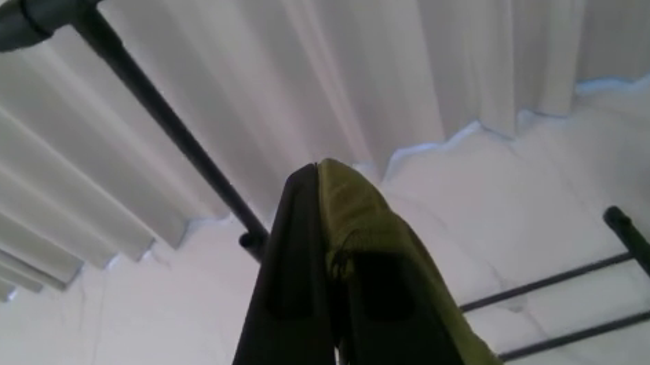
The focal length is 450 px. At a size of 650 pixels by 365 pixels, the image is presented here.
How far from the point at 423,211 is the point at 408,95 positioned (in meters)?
0.356

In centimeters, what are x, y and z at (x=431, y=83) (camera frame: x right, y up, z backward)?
(30.1, 28.3, -130.7)

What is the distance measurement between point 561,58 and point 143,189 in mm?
1317

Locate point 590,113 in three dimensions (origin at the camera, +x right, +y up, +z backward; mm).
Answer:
(805, 210, -1435)

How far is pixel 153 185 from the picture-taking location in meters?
1.469

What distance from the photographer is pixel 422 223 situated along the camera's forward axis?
138.4cm

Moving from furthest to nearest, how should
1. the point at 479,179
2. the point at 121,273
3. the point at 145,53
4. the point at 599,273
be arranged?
the point at 121,273, the point at 479,179, the point at 599,273, the point at 145,53

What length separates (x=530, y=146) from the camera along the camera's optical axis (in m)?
1.432

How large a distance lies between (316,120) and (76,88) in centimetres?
67.4

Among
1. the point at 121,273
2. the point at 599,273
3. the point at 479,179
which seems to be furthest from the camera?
the point at 121,273

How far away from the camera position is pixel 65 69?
1.013m

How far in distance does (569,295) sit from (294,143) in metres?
0.860

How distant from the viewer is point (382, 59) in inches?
49.41

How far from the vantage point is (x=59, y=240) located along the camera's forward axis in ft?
4.936

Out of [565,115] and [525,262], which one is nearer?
[525,262]

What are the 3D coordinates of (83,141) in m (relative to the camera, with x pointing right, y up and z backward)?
(-0.705, 0.121, -1.233)

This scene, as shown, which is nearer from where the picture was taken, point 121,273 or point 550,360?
point 550,360

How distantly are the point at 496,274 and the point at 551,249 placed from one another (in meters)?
0.156

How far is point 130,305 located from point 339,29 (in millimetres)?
1178

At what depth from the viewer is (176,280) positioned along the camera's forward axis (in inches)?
60.36

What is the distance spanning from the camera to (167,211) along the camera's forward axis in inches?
61.44

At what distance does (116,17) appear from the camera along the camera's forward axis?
0.941m

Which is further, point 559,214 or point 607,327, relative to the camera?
point 559,214
